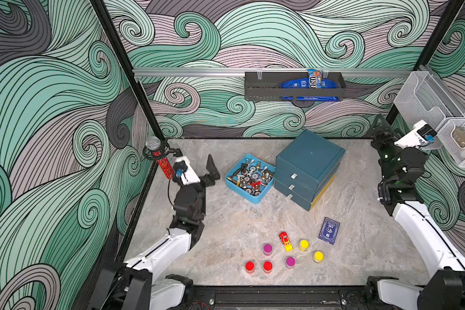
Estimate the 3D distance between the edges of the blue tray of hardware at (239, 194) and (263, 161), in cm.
21.1
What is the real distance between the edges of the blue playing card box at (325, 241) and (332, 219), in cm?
9.2
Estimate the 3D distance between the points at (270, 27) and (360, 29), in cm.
33.9
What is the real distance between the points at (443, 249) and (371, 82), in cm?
78.7
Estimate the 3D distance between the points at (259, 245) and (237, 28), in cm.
82.3
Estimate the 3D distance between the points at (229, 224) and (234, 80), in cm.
62.4
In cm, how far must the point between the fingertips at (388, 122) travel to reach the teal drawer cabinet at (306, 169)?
30.2
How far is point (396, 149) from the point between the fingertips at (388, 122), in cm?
12.1
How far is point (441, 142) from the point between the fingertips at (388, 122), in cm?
18.3
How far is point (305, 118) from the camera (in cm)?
119.7
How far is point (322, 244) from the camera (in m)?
0.873
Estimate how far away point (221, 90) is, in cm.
107.2
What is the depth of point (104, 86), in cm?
83.7
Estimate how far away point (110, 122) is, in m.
0.864
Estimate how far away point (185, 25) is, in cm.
85.0
